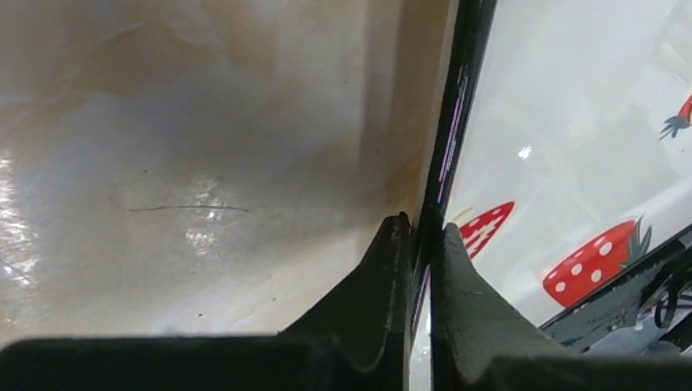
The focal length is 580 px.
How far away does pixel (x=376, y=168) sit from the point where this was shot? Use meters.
0.135 m
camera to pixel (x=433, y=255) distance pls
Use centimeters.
11.9 cm
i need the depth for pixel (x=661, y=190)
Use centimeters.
27.7 cm
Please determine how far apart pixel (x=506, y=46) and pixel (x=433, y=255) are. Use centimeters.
4.9 cm
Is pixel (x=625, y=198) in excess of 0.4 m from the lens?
No
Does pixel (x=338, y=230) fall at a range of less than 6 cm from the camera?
No
